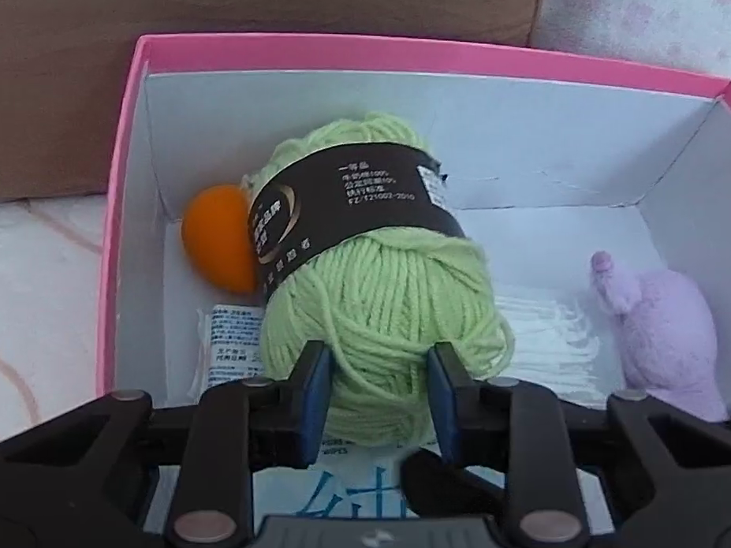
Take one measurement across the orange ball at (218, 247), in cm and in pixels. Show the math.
Physical span ≈ 4.4 cm
Edge pixels: (209, 188), (225, 290)
Apparent span = √((225 - 209)² + (290 - 188)²) = 103 px
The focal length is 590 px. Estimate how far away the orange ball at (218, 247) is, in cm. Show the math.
Distance from the camera = focal length · physical span / apparent span = 590 · 4.4 / 103 = 25.2 cm
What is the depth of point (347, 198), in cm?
18.7
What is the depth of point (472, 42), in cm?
24.6
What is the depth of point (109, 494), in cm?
6.7
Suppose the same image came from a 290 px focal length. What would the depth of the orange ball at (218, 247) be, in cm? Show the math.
Distance from the camera = focal length · physical span / apparent span = 290 · 4.4 / 103 = 12.4 cm
